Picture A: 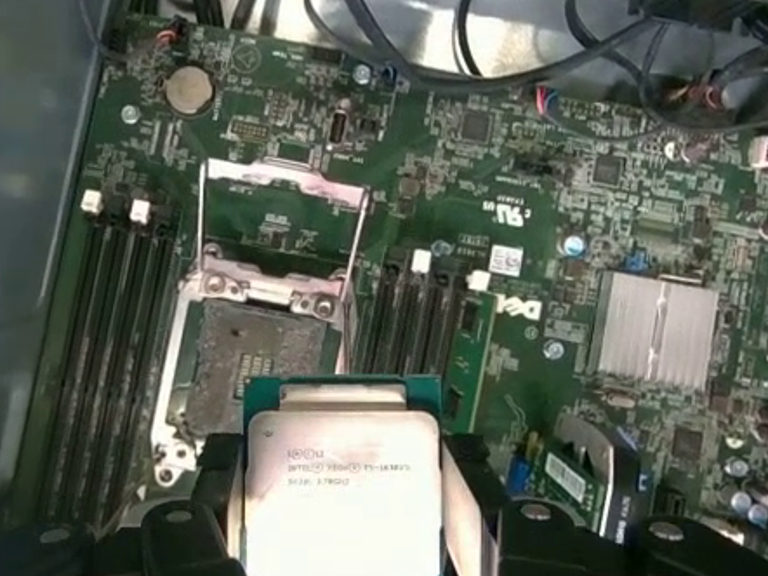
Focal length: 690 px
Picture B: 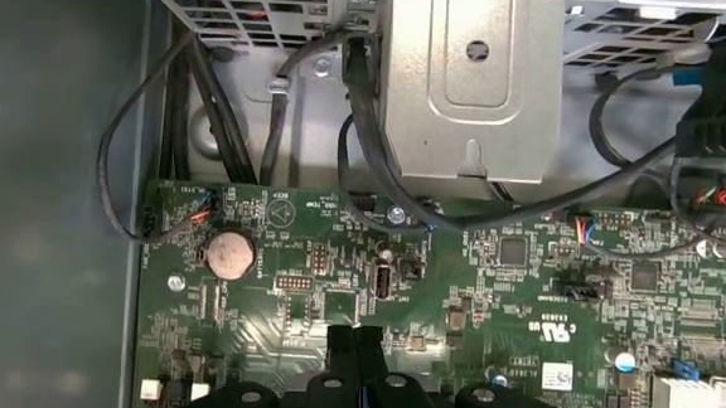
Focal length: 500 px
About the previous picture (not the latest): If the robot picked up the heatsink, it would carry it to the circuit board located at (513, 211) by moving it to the left in the frame.
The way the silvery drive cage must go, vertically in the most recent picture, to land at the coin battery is down.
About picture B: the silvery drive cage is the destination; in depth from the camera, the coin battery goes closer
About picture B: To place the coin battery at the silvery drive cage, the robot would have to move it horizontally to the right in the image.
